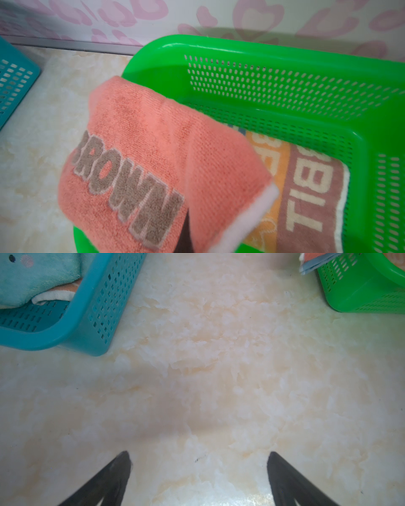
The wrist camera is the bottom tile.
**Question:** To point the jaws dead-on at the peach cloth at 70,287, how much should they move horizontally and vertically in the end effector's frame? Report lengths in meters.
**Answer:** You'd go 0.19 m left and 0.11 m up.

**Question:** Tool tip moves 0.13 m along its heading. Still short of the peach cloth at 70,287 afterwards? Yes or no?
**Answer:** yes

